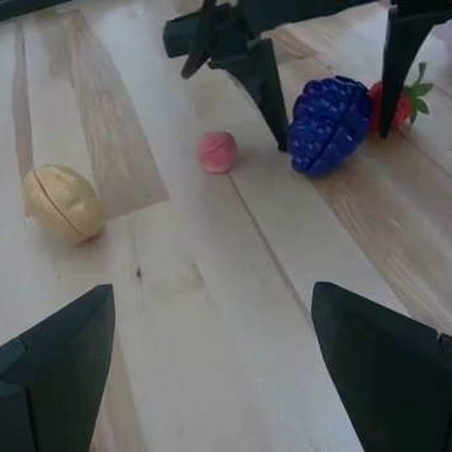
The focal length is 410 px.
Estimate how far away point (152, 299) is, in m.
0.23
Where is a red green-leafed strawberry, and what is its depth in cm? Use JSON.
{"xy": [413, 106], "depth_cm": 26.8}
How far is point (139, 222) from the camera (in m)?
0.26
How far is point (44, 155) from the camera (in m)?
0.33
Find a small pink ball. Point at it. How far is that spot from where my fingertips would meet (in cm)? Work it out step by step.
Where the fingertips would meet: pixel (214, 298), depth ≈ 10.9 cm
Small pink ball: pixel (217, 150), depth ≈ 27.1 cm
Ahead = object depth - fingertip depth = 27.1 - 10.9 = 16.2 cm
Right of the fingertips ≈ 1.8 cm
Down from the fingertips ≈ -7.1 cm
Distance = sqrt(ahead^2 + right^2 + down^2) = sqrt(16.2^2 + 1.8^2 + (-7.1)^2) = 17.8 cm
